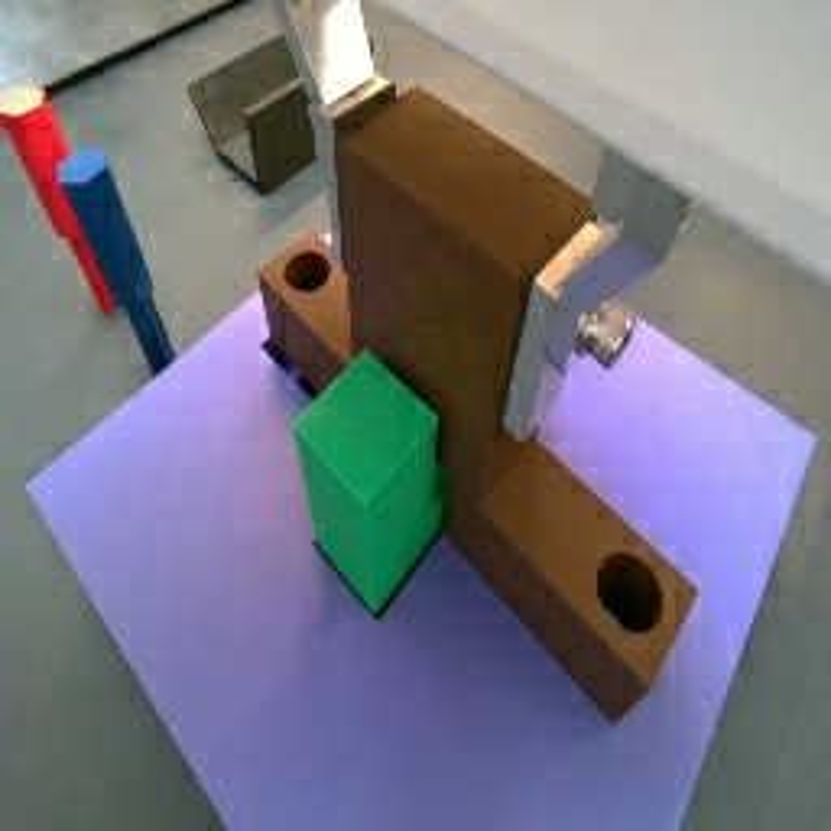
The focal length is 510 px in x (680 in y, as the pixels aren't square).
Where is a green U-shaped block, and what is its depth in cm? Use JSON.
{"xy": [368, 472], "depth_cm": 14.0}
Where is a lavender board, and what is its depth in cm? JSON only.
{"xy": [228, 618], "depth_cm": 17.5}
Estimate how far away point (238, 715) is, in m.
0.16
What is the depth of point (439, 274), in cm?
13.2
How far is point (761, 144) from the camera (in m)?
0.06
